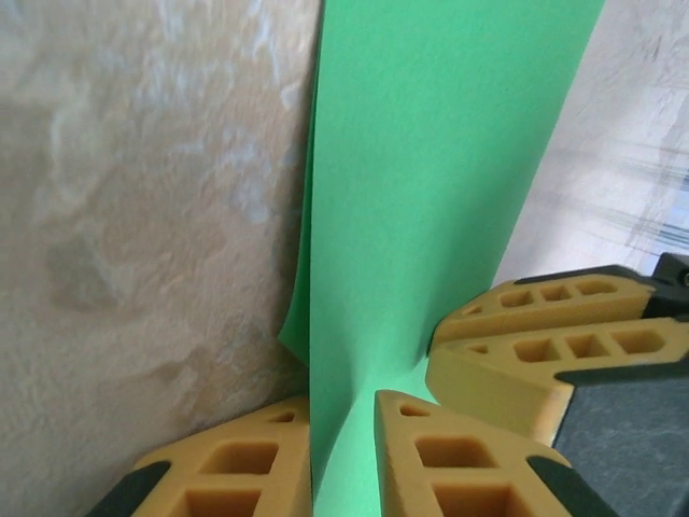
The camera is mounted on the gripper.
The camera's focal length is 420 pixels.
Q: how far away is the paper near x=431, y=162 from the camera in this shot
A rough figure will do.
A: ~9 centimeters
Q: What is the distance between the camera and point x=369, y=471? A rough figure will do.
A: ~12 centimeters
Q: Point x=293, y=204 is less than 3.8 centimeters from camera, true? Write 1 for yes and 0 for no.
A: 0
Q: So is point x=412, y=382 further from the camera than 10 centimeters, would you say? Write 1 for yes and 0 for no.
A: 1
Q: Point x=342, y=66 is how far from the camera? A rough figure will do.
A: ~7 centimeters
